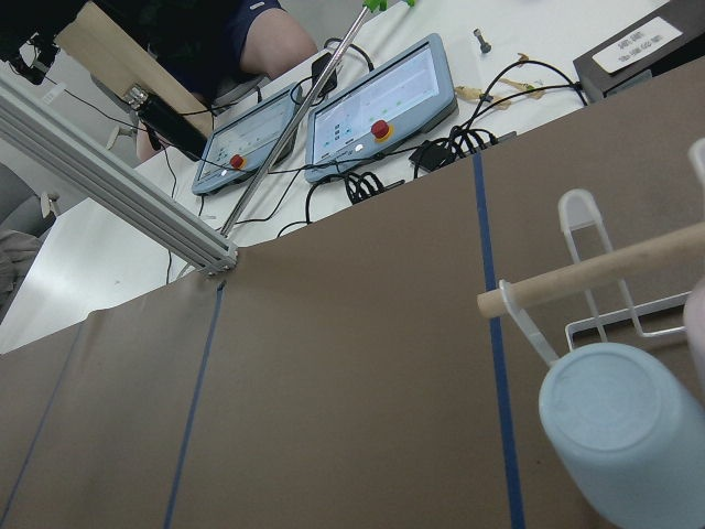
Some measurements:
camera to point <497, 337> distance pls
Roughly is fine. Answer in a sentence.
It's roughly 18 inches from the lens.
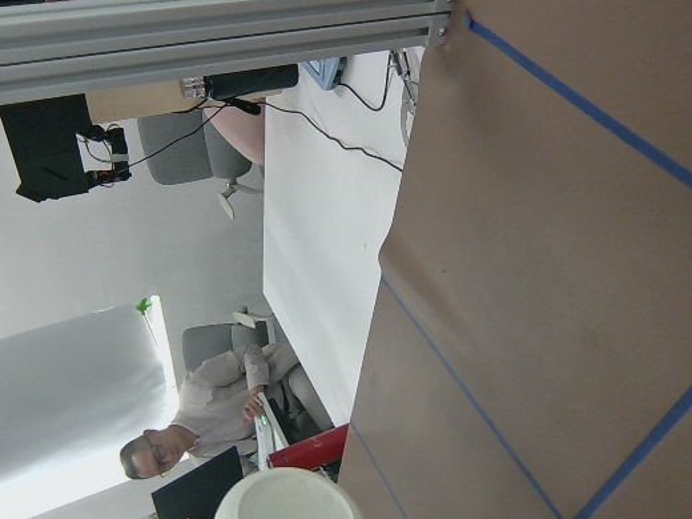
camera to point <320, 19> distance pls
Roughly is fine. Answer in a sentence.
It's roughly 21 inches from the lens.
